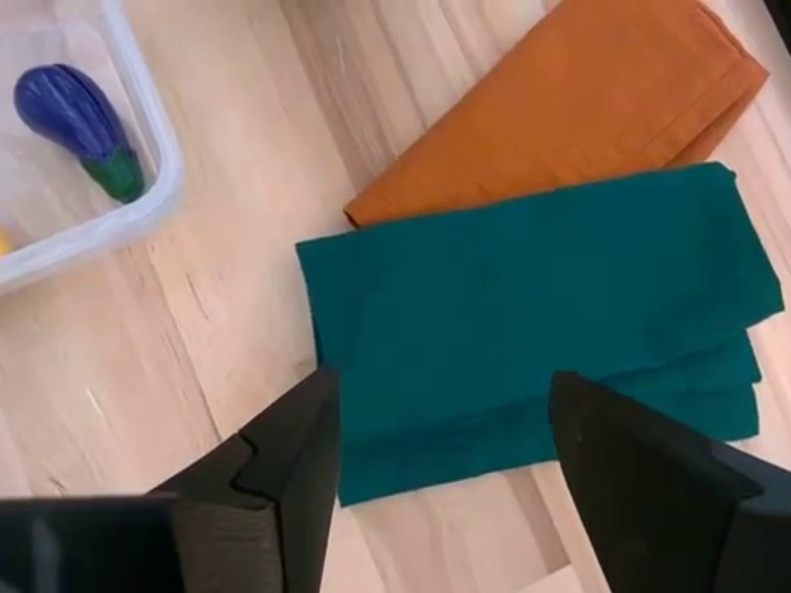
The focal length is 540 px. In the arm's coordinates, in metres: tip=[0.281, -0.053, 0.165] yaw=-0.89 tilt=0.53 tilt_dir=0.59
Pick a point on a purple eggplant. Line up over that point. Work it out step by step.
Purple eggplant: at (63, 107)
Where the gripper would land: (397, 392)
Error right in the image ≈ -0.156 m
Error up in the image ≈ 0.127 m
Image right, in the arm's axes = (cos(yaw), sin(yaw)) = (cos(-0.89), sin(-0.89)) = (0.629, -0.777)
Image up, in the arm's axes = (-sin(yaw), cos(yaw)) = (0.777, 0.629)
Move = error right * image right + error up * image up = -0.156 * (0.629, -0.777) + 0.127 * (0.777, 0.629) = (0.001, 0.201) m
New position = tip + move = (0.281, -0.053) + (0.001, 0.201) = (0.282, 0.148) m
Length of the move = sqrt(0.001^2 + 0.201^2) = 0.201 m
Lined up before the move (within 0.02 m)? 0.201 >= 0.02, so no
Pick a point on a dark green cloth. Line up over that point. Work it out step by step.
Dark green cloth: at (602, 280)
Where the gripper would land: (397, 392)
Error right in the image ≈ 0.106 m
Error up in the image ≈ 0.057 m
Image right, in the arm's axes = (cos(yaw), sin(yaw)) = (cos(-0.89), sin(-0.89)) = (0.629, -0.777)
Image up, in the arm's axes = (-sin(yaw), cos(yaw)) = (0.777, 0.629)
Move = error right * image right + error up * image up = 0.106 * (0.629, -0.777) + 0.057 * (0.777, 0.629) = (0.111, -0.047) m
New position = tip + move = (0.281, -0.053) + (0.111, -0.047) = (0.392, -0.100) m
Length of the move = sqrt(0.111^2 + (-0.047)^2) = 0.121 m
Lined up before the move (within 0.02 m)? 0.121 >= 0.02, so no
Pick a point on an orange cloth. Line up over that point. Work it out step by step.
Orange cloth: at (617, 96)
Where the gripper would land: (397, 392)
Error right in the image ≈ 0.123 m
Error up in the image ≈ 0.162 m
Image right, in the arm's axes = (cos(yaw), sin(yaw)) = (cos(-0.89), sin(-0.89)) = (0.629, -0.777)
Image up, in the arm's axes = (-sin(yaw), cos(yaw)) = (0.777, 0.629)
Move = error right * image right + error up * image up = 0.123 * (0.629, -0.777) + 0.162 * (0.777, 0.629) = (0.203, 0.006) m
New position = tip + move = (0.281, -0.053) + (0.203, 0.006) = (0.484, -0.047) m
Length of the move = sqrt(0.203^2 + 0.006^2) = 0.203 m
Lined up before the move (within 0.02 m)? 0.203 >= 0.02, so no
